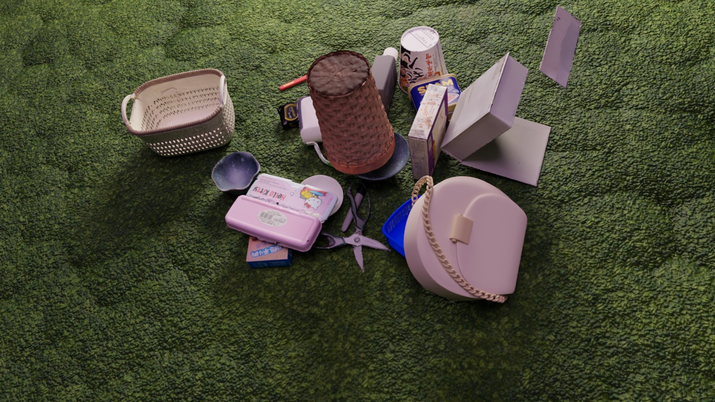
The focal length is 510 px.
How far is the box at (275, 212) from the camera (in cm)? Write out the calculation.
Endpoints: (233, 202), (321, 228)
Actual span ~ 18.7 cm
Span in pixels = sqrt((321 - 233)**2 + (228 - 202)**2) = 92 px
Distance from the camera = focal length * actual span / span in pixels = 510 * 18.7 / 92 = 103.7 cm
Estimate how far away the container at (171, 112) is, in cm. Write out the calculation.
Endpoints: (121, 113), (235, 113)
Actual span ~ 27.5 cm
Span in pixels = 235 - 121 = 114 px
Distance from the camera = focal length * actual span / span in pixels = 510 * 27.5 / 114 = 123.0 cm
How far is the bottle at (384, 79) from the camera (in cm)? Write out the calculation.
Endpoints: (389, 47), (386, 112)
Actual span ~ 15.7 cm
Span in pixels = sqrt((389 - 386)**2 + (112 - 47)**2) = 65 px
Distance from the camera = focal length * actual span / span in pixels = 510 * 15.7 / 65 = 123.2 cm
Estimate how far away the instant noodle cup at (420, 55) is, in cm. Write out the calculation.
Endpoints: (407, 30), (407, 91)
Actual span ~ 14.4 cm
Span in pixels = 91 - 30 = 61 px
Distance from the camera = focal length * actual span / span in pixels = 510 * 14.4 / 61 = 120.4 cm
